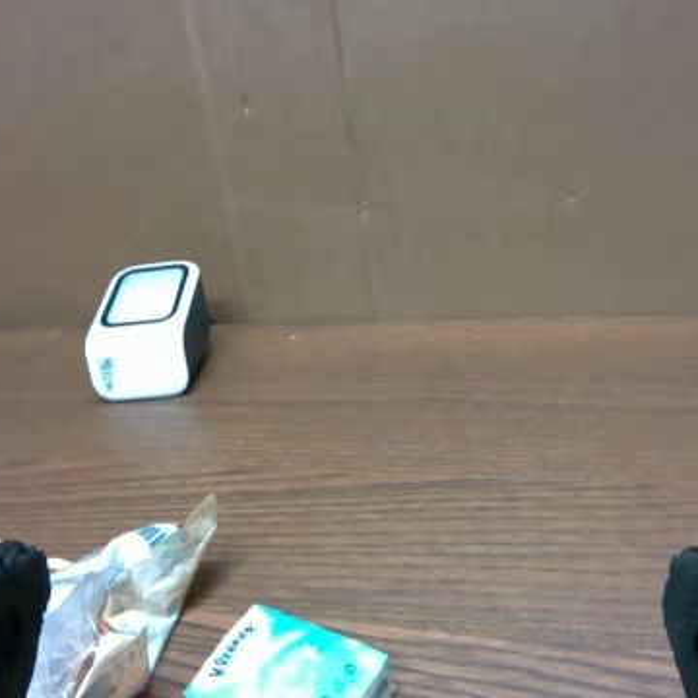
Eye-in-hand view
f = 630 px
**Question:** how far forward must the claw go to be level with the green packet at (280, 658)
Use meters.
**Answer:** 0.114 meters

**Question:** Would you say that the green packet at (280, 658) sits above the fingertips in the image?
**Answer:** no

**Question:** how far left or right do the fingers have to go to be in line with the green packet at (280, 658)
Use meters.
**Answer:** left: 0.037 meters

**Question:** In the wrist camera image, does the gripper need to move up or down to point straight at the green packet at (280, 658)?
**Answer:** down

